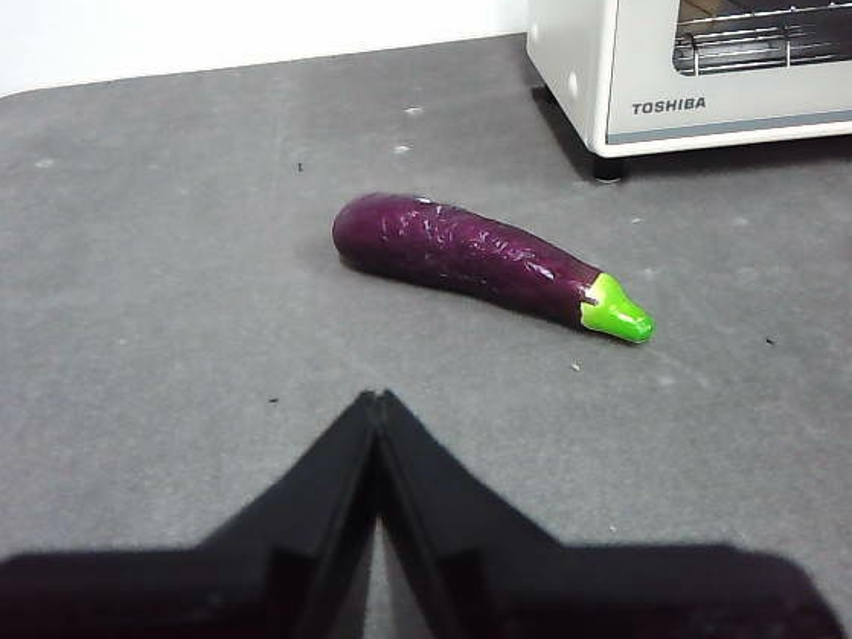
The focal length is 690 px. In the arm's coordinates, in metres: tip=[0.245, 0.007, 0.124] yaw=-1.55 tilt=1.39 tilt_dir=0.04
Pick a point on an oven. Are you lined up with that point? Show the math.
Oven: pixel (700, 29)
Going straight down, the gripper lands: below the picture
Error right in the picture ≈ 0.170 m
Error up in the picture ≈ 0.293 m
Picture right, in the arm's axes = (cos(yaw), sin(yaw)) = (cos(-1.55), sin(-1.55)) = (0.021, -1.000)
Picture up, in the arm's axes = (-sin(yaw), cos(yaw)) = (1.000, 0.021)
Move = error right · picture right + error up · picture up = 0.170 · (0.021, -1.000) + 0.293 · (1.000, 0.021) = (0.297, -0.164) m
New position = tip + move = (0.245, 0.007) + (0.297, -0.164) = (0.542, -0.157) m
Length of the move = √(0.297² + (-0.164)²) = 0.339 m
Lined up (within 0.02 m)? 0.339 ≥ 0.02, so no
